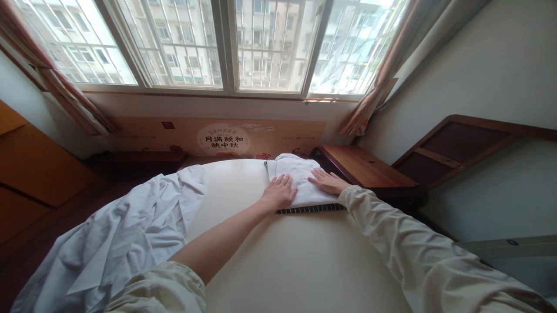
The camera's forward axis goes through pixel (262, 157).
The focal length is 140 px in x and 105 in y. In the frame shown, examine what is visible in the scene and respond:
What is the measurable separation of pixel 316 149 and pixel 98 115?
1.964 meters

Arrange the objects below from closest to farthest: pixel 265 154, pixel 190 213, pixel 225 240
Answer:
pixel 225 240 → pixel 190 213 → pixel 265 154

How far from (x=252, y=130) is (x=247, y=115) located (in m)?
0.202

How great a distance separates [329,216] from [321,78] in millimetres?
1418

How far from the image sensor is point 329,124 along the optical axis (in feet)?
4.744

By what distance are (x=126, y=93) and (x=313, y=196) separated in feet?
5.309

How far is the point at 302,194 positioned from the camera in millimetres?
469

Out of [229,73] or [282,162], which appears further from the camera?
[229,73]

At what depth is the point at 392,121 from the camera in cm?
124.9

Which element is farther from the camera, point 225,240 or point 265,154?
point 265,154

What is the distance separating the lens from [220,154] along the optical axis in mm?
1630

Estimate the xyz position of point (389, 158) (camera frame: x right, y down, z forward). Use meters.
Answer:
(1.122, 0.017, 1.216)

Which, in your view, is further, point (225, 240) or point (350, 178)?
point (350, 178)

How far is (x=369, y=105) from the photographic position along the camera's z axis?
1240mm

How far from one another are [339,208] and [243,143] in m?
1.233

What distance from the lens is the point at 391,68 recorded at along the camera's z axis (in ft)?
3.362

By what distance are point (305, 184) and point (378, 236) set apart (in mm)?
246

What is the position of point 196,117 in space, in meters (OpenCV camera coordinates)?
(-0.623, -0.488, 1.303)

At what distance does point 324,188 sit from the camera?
1.519ft

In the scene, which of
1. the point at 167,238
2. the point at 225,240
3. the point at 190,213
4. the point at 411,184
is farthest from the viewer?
the point at 411,184

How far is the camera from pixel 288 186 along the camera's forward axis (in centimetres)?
49.8

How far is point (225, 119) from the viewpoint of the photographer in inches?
52.55

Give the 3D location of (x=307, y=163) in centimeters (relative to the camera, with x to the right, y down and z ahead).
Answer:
(20.8, 4.4, 63.6)
